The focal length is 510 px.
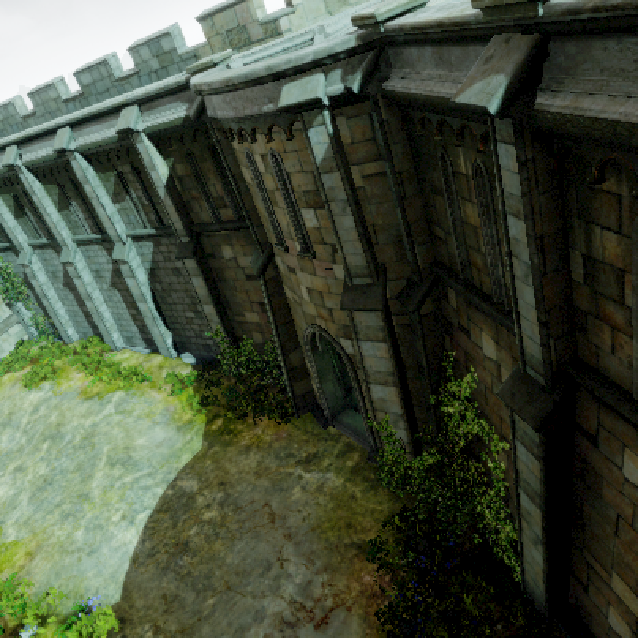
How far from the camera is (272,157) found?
34.4 ft

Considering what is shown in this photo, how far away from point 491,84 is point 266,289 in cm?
945

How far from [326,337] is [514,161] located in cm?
789

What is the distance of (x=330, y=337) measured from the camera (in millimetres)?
12942

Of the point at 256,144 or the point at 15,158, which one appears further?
the point at 15,158

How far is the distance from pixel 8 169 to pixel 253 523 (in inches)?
660

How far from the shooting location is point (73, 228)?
20.1 metres

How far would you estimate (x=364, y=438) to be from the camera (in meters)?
14.9

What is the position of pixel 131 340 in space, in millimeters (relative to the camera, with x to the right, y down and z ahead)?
(-8729, 950, 22612)

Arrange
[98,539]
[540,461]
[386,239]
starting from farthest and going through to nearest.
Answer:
[98,539]
[386,239]
[540,461]

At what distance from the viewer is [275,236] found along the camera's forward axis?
12.4 m

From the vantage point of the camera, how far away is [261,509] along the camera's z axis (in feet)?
45.9

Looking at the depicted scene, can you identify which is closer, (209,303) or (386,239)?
(386,239)

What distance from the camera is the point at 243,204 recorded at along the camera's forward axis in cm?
1277

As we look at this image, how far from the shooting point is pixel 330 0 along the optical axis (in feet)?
50.3

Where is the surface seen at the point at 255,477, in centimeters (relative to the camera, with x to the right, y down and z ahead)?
(-195, 459, 1496)

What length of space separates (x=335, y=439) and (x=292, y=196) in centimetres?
787

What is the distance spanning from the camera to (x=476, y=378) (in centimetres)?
1036

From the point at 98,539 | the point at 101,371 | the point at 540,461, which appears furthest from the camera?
the point at 101,371

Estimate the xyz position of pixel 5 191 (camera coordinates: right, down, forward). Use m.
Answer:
(-13.97, -5.68, 20.61)

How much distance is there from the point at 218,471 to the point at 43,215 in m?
13.0

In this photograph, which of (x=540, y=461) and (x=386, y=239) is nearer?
(x=540, y=461)

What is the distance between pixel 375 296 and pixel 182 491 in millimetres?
8918
